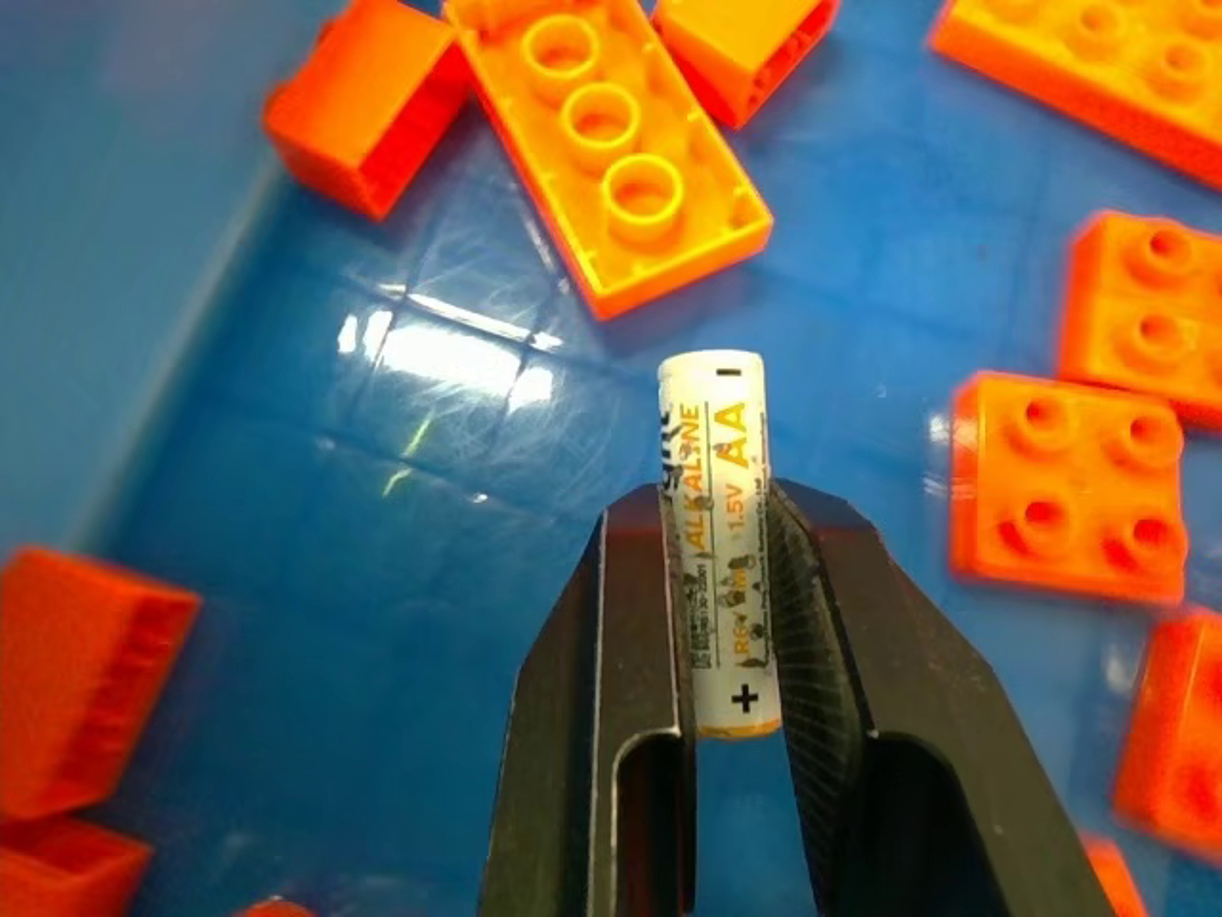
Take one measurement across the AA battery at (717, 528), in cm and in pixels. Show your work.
Actual size: about 4.9 cm
Opposite edges: (710, 350), (726, 735)
Apparent size = sqrt((726 - 710)^2 + (735 - 350)^2) = 385 px
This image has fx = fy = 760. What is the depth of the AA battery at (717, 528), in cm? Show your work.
Distance = focal length * actual size / apparent size = 760 * 4.9 / 385 = 9.7 cm
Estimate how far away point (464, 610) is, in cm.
11.6
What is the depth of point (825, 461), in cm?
12.4
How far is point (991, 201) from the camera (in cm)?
14.0
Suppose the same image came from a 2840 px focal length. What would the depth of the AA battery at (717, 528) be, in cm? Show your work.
Distance = focal length * actual size / apparent size = 2840 * 4.9 / 385 = 36.1 cm
